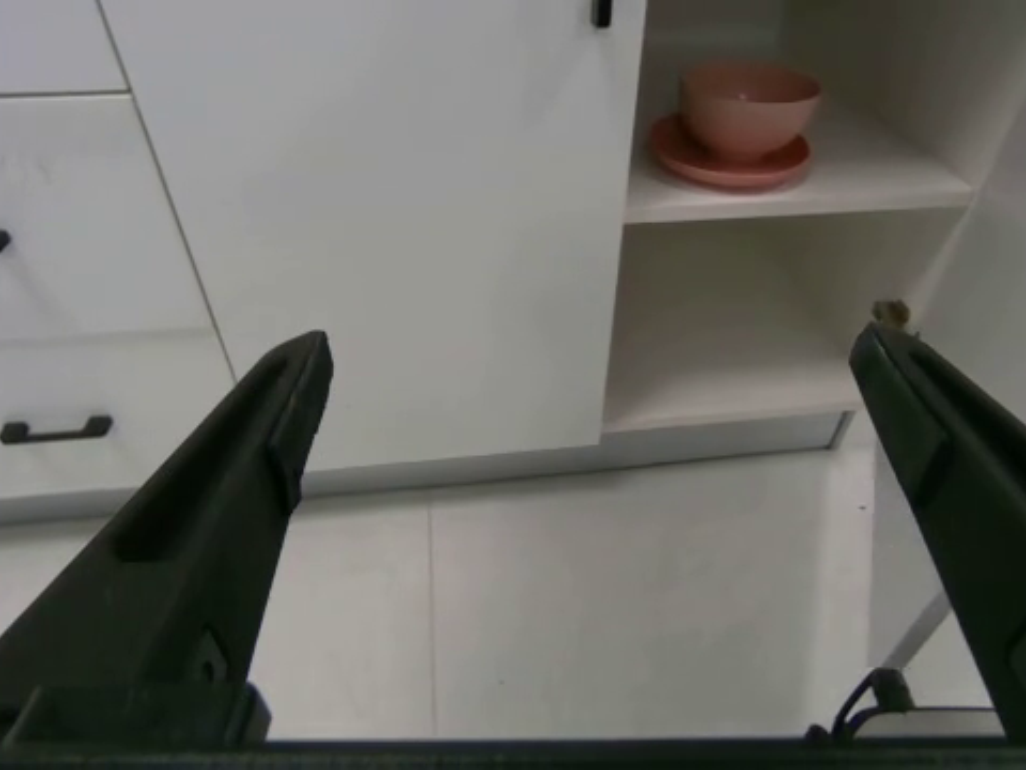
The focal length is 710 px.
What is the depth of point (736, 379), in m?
0.923
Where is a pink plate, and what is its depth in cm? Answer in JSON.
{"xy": [779, 170], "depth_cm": 71.0}
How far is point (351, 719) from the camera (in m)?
0.709
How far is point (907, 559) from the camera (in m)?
0.870
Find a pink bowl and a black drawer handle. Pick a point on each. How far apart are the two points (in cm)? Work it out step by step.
Pink bowl: pixel (742, 114), depth ≈ 68.6 cm
Black drawer handle: pixel (16, 435), depth ≈ 71.0 cm
Gap across the image ≈ 79.7 cm
Depth gap = 71.0 − 68.6 = 2.4 cm
Distance = √(gap across the image² + depth gap²) = √(79.7² + 2.4²) = 79.7 cm
